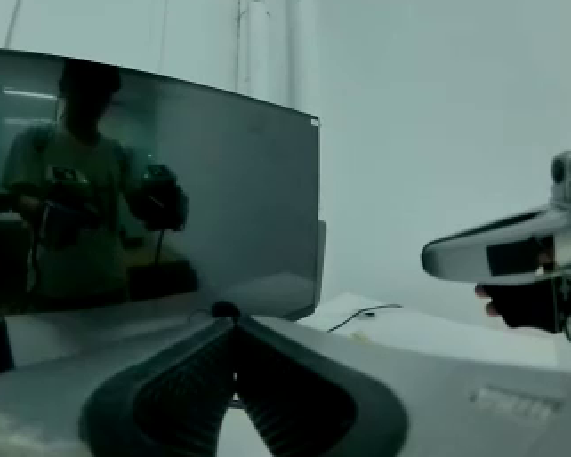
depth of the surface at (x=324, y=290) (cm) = 95
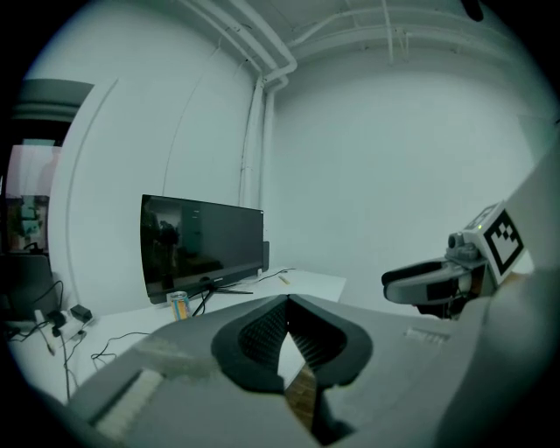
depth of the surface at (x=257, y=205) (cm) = 108
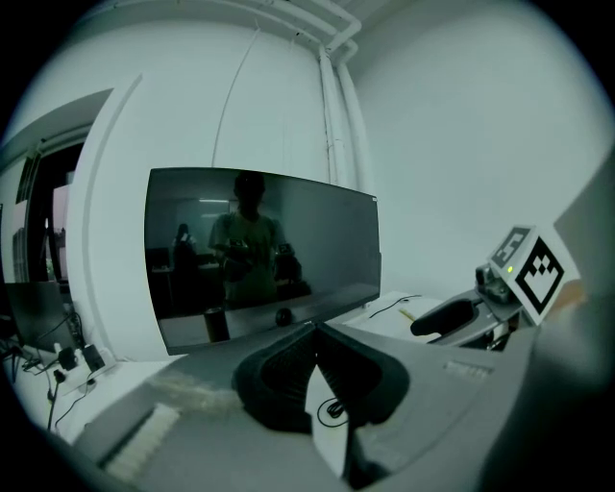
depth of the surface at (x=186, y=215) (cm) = 21
